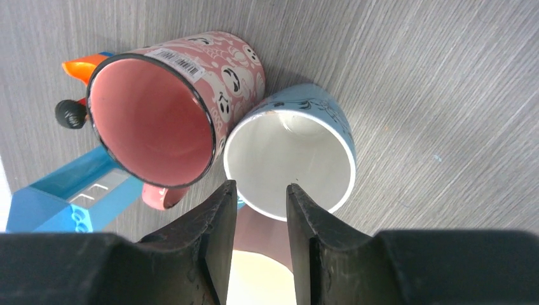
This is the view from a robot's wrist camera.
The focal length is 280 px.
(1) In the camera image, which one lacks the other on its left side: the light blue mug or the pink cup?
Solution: the pink cup
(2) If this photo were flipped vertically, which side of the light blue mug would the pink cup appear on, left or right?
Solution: left
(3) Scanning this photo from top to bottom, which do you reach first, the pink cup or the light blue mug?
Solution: the pink cup
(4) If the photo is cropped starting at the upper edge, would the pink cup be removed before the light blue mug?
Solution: yes
